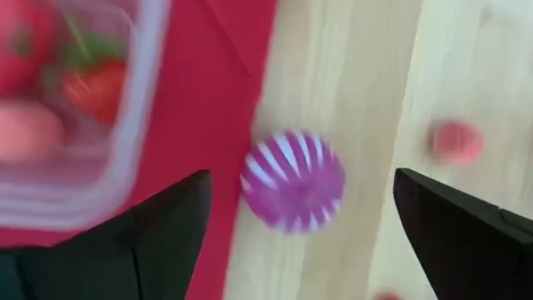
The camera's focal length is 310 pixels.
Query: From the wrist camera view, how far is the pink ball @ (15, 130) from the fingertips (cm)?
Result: roughly 12.3 centimetres
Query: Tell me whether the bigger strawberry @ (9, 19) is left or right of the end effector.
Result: left
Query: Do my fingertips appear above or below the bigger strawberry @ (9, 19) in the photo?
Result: below
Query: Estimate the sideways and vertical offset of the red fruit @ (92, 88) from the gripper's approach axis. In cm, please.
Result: left by 9.0 centimetres / up by 2.4 centimetres
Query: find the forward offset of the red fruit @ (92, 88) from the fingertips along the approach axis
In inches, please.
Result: roughly 1.5 inches
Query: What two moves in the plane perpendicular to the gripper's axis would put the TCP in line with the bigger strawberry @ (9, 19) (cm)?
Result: left by 11.4 centimetres / up by 5.3 centimetres
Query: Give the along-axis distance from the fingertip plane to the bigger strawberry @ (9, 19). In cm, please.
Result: roughly 3.2 centimetres
